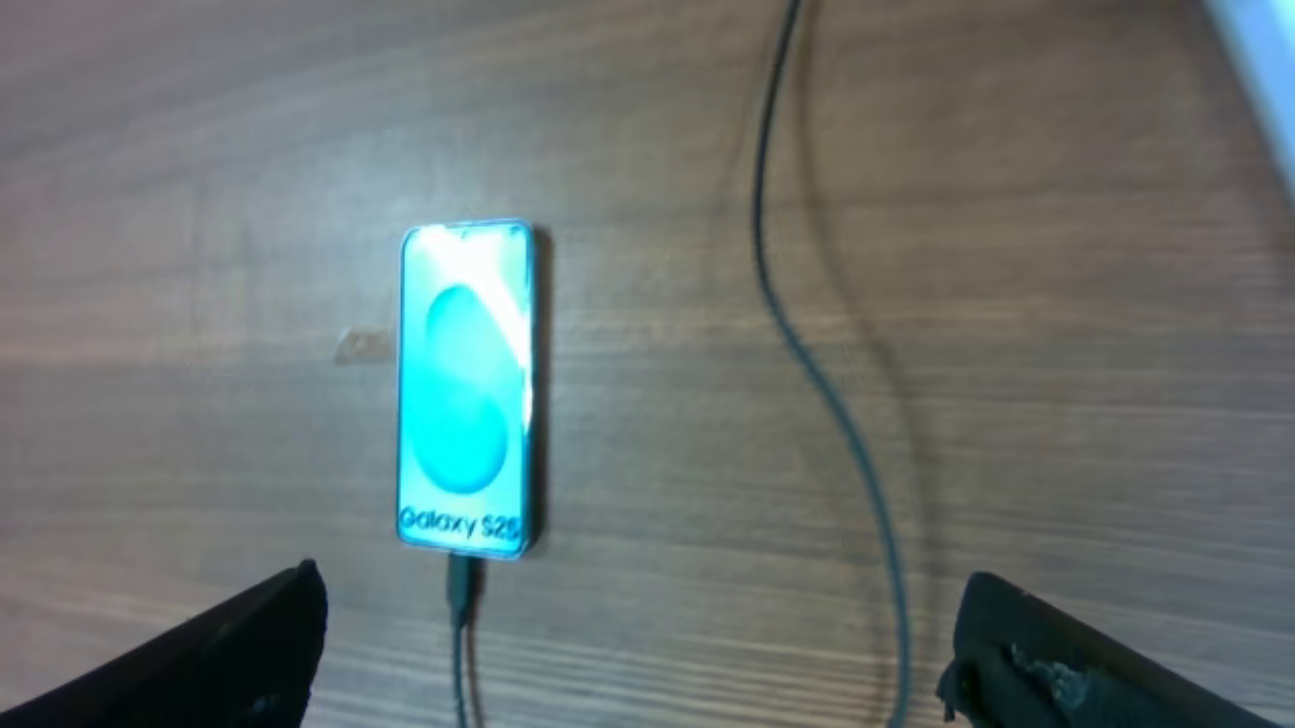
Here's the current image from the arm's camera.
[INFO] object length the phone located at (466, 259): 14.7 centimeters
